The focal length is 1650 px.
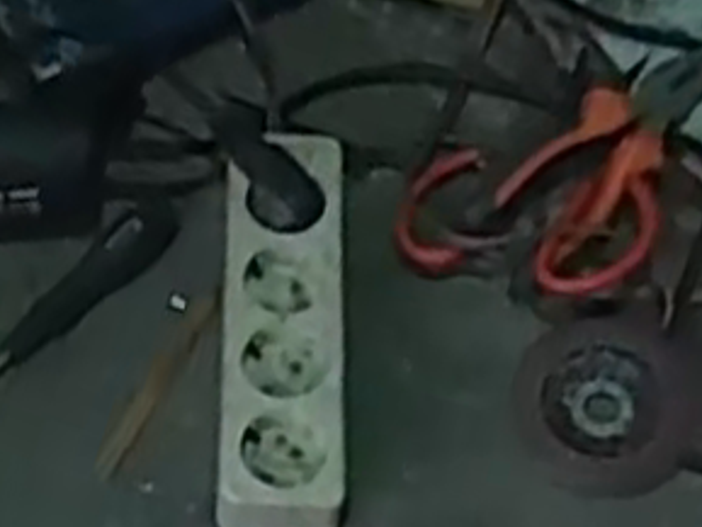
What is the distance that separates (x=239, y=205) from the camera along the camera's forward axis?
81.2cm

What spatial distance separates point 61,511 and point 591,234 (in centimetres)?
29.3

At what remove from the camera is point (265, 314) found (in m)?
0.778

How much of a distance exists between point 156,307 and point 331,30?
0.197m

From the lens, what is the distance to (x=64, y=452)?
2.487ft

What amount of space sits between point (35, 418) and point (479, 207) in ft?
0.787

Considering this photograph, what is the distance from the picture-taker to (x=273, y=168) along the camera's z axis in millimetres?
804

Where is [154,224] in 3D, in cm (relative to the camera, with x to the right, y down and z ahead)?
(-10.0, -2.0, 83.4)

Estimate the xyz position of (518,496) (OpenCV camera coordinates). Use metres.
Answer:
(0.077, 0.109, 0.777)

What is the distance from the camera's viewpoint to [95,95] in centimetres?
81.5

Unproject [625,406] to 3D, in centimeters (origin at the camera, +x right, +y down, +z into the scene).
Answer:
(13.0, 6.9, 80.7)

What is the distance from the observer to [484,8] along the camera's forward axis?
0.920 meters

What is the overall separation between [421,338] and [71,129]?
0.649 feet

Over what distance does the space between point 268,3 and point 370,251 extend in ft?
0.521

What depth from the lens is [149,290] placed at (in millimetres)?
815

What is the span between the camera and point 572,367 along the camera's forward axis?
0.813 m

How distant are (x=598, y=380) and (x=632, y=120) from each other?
5.44 inches

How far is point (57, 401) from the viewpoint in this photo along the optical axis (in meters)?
0.770
